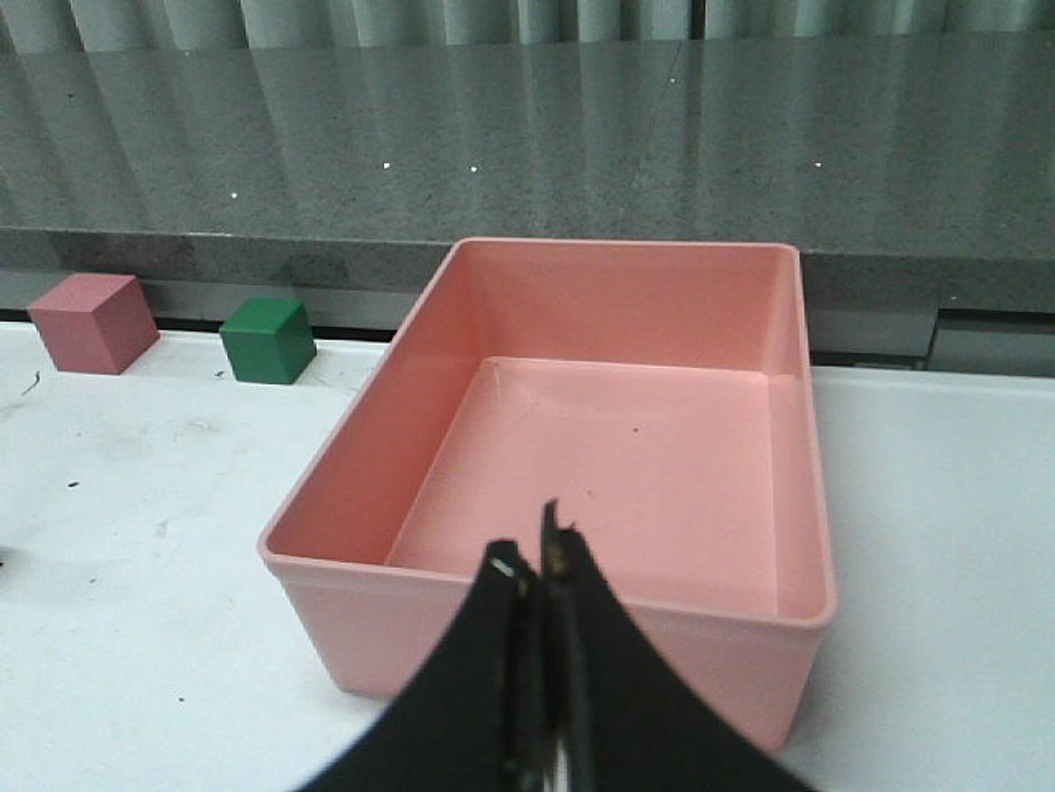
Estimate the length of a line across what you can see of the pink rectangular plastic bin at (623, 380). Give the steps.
Actual span ≈ 23.5 cm
Opposite edges: (331, 436), (823, 503)
Apparent span = √((823 − 331)² + (503 − 436)²) = 497 px
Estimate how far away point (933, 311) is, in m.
0.56
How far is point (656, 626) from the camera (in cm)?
31.5
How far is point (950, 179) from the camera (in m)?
0.64
